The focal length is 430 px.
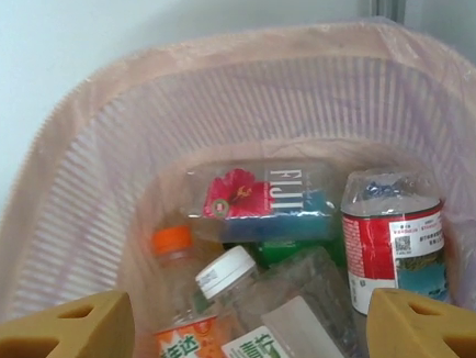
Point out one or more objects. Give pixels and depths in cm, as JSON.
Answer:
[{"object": "Fiji bottle", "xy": [264, 193], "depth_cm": 31.9}, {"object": "bin", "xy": [258, 57], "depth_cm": 24.5}]

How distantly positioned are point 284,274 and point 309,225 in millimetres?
41

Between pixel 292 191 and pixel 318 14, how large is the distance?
334 millimetres

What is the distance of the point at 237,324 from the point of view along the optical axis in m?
0.30

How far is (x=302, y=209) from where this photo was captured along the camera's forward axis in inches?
12.45

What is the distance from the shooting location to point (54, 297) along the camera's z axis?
0.26 m

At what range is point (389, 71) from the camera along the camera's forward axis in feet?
0.76

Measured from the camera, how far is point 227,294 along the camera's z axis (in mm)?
295

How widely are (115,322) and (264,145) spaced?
0.25 m

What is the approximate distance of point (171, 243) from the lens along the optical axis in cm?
34.3

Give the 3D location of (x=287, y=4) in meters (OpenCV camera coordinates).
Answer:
(0.062, -0.216, 0.524)

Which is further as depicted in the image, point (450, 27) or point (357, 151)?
point (450, 27)

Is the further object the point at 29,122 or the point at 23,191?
the point at 29,122

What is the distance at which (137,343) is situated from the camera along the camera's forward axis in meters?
0.32

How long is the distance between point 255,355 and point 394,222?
0.400ft

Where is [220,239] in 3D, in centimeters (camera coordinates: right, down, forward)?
(-1.3, 4.8, 34.4)

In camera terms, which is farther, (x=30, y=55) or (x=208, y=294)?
(x=30, y=55)

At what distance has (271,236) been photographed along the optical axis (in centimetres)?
33.9
